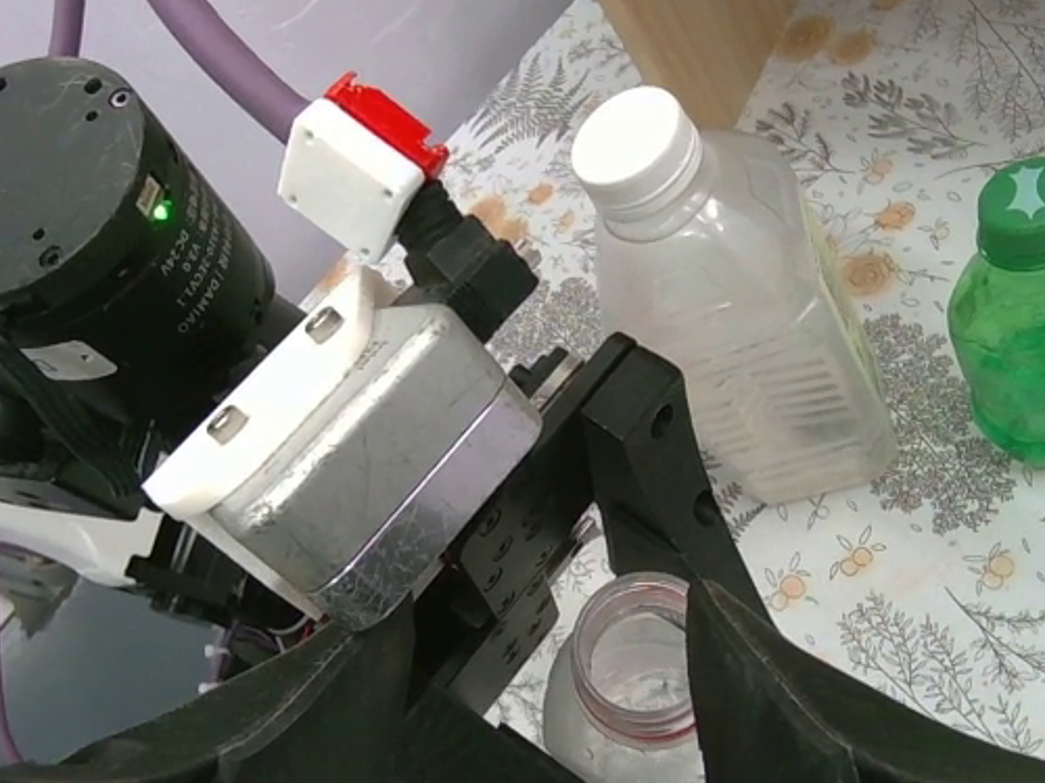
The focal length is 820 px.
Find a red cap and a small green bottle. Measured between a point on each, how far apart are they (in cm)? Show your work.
Red cap: at (368, 105), depth ≈ 11.5 cm
Small green bottle: at (1041, 318), depth ≈ 27.8 cm
Offset in the image plane ≈ 19.2 cm
Depth offset = 27.8 - 11.5 = 16.3 cm
Total distance = sqrt(offset in the image plane^2 + depth offset^2) = sqrt(19.2^2 + 16.3^2) = 25.2 cm
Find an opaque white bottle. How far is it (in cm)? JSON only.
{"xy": [715, 262], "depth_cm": 27.7}
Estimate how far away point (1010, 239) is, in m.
0.26
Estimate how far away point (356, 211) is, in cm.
12.0
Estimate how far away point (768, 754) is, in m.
0.09
